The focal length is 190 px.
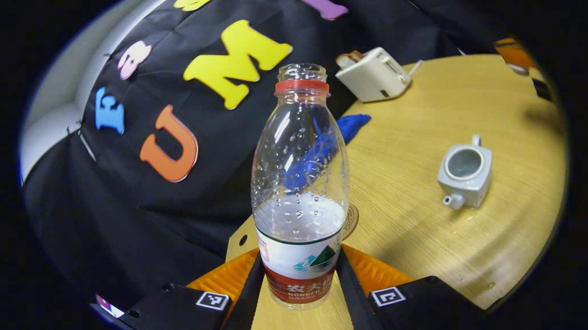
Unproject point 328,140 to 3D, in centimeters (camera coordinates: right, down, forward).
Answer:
(1.7, -1.4, 8.9)

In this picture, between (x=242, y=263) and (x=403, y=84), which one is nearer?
(x=242, y=263)

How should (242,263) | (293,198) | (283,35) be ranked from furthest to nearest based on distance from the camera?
(283,35), (242,263), (293,198)

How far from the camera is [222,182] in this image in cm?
66.8

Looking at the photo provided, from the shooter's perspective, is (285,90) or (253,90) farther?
(253,90)

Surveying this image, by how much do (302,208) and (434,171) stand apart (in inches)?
9.07

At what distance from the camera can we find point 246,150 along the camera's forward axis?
2.095 feet

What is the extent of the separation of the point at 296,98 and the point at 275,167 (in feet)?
0.140

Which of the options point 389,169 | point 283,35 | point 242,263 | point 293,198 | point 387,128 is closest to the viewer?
point 293,198

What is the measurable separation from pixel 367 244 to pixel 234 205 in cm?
61.0

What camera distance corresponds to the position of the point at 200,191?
66.6 centimetres

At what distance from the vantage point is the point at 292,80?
8.8 cm

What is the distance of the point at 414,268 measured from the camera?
13.8 cm

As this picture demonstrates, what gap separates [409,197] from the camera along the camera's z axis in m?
0.217

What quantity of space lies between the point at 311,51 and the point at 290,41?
98 mm

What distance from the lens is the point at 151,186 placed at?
634mm

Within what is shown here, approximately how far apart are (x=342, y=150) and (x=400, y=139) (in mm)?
295

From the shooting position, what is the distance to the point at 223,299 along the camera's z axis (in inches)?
2.31

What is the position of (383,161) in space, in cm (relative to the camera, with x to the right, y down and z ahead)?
(17.0, -0.9, 32.2)

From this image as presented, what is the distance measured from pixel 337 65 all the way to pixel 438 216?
26.67 inches

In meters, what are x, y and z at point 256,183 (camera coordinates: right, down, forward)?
(-0.020, 0.011, 0.096)

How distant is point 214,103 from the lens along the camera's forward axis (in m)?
0.580

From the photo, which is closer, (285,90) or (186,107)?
(285,90)
